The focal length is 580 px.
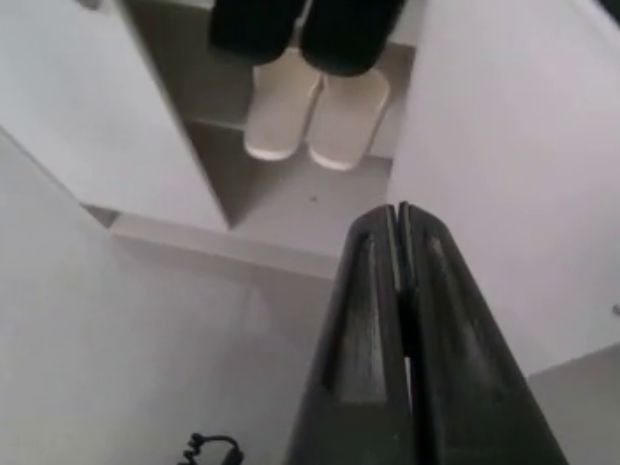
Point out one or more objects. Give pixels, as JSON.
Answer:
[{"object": "open door", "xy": [589, 169]}]

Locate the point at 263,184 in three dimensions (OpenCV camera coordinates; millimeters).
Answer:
(-80, -84, 1015)

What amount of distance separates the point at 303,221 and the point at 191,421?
41.1 cm

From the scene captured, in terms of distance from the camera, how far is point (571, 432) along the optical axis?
99.0 cm

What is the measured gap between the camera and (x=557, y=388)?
1015 millimetres

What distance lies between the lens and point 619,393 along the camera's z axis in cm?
100.3

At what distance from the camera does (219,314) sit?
1077mm

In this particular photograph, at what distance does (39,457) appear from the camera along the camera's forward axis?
3.382 feet

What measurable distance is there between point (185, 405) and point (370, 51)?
2.399ft

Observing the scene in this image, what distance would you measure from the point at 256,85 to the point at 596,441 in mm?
842

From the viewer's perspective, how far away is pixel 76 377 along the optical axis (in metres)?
1.063

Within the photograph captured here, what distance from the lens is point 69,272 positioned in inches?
44.15

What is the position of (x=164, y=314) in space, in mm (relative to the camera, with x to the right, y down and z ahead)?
(-268, 152, 1084)

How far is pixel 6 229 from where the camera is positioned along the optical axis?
3.799 feet
